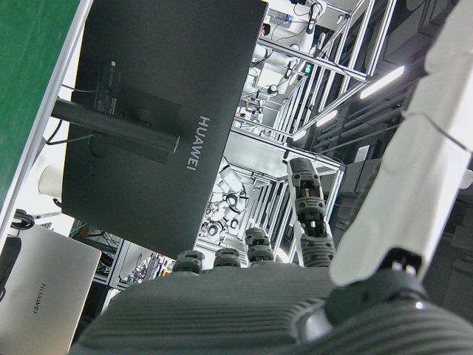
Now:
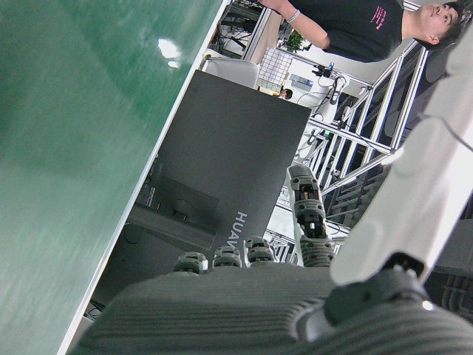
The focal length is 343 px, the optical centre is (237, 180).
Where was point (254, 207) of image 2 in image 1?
[216, 110]
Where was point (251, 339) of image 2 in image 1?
on the gripper
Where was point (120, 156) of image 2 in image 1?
out of view
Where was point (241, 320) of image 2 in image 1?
on the gripper
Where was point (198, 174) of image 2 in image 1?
[158, 80]
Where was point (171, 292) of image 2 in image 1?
on the gripper
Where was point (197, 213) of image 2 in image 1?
[160, 120]
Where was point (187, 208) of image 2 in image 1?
[150, 117]
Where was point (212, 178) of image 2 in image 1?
[172, 84]
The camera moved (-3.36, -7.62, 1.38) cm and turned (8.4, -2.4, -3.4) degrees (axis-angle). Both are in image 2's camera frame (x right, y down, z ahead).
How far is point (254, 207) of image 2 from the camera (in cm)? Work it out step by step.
In image 1: (216, 110)
Lens distortion: small
Corrected for the turn = (216, 110) rotated by (-8.4, 2.4, 3.4) degrees = (233, 161)
Shift in y = 161 − 207 = -46 px
Pixels from centre = 161 − 180 = -19 px
Depth = (focal length × move down − pixels from centre × move ahead) ÷ shift = (343 × (-7.62) − (-19) × 1.38) ÷ (-46) = (-2613.66 − (-26.22)) ÷ (-46) = -2587.44 ÷ (-46) = 56.2 cm
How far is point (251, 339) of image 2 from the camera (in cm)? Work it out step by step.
In image 1: it moves with the camera, so can't triangulate
Depth by eye ≈ 7.1 cm
